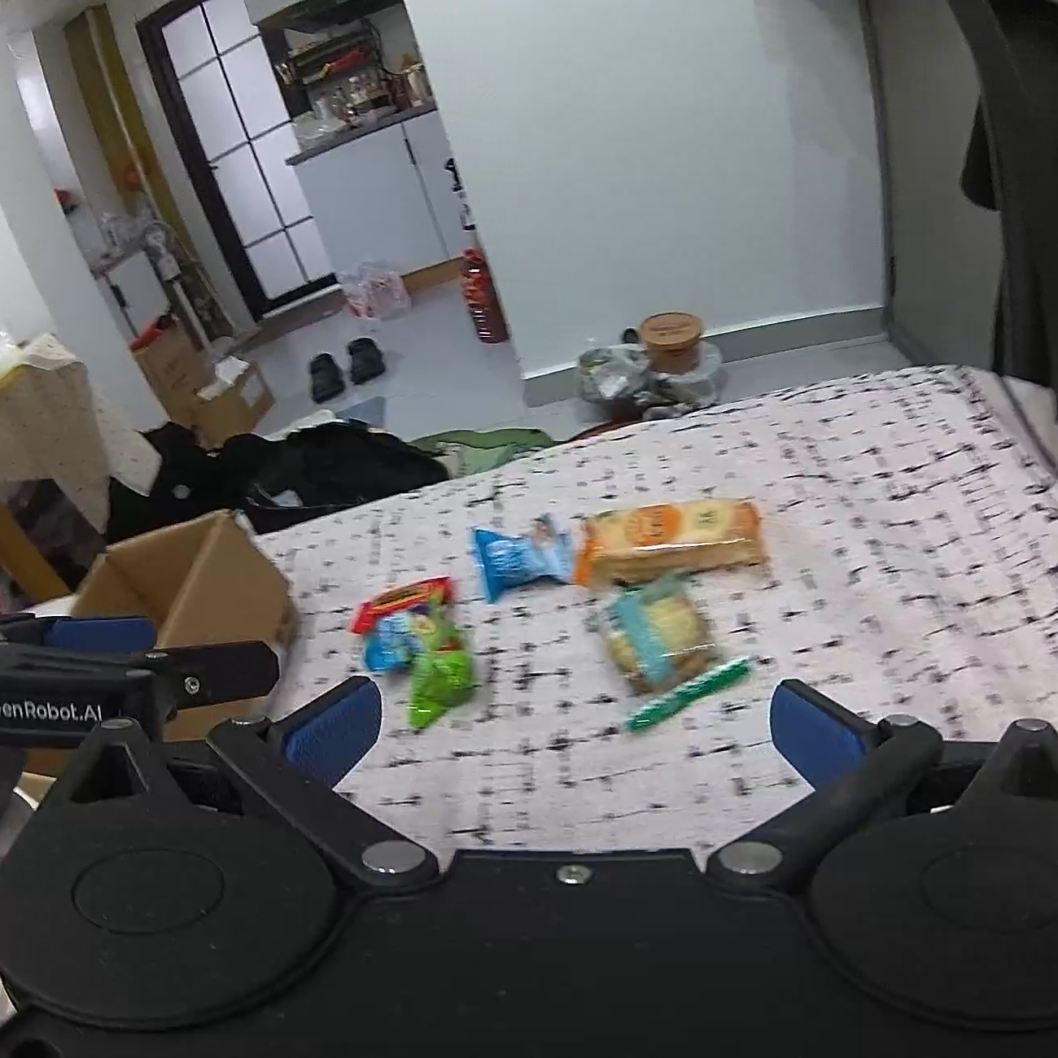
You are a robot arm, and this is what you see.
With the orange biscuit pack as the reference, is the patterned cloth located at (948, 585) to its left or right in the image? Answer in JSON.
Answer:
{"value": "right"}
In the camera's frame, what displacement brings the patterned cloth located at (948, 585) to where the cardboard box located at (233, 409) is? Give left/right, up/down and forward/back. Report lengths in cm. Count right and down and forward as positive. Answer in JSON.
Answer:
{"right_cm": -130.6, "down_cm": -43.3, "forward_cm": 145.8}
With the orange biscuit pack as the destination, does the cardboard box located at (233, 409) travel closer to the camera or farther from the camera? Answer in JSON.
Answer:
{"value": "closer"}
